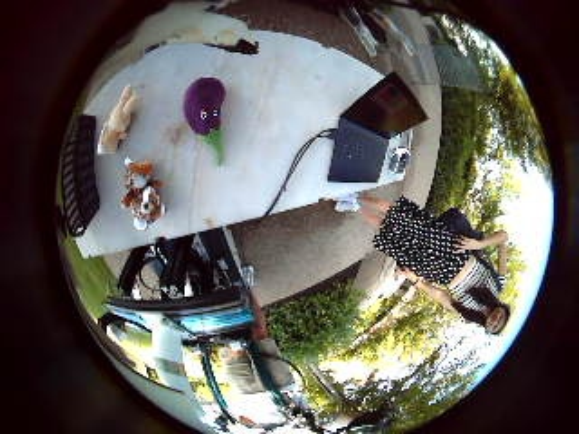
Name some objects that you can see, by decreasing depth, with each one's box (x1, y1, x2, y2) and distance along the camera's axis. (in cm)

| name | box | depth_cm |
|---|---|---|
| black laptop | [327, 72, 427, 183] | 37.6 |
| purple eggplant plush toy | [183, 78, 226, 165] | 18.4 |

